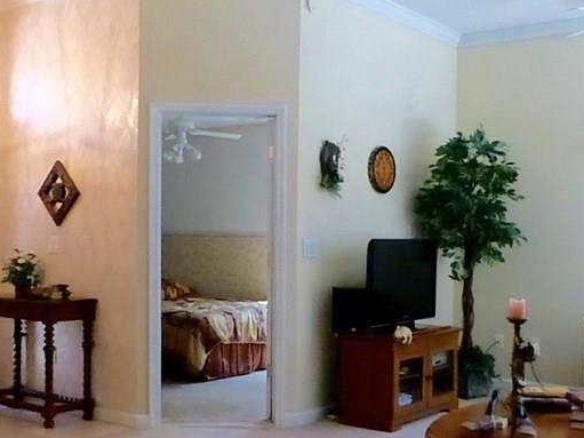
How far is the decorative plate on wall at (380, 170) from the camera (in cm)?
615.7
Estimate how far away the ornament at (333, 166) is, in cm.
563.1
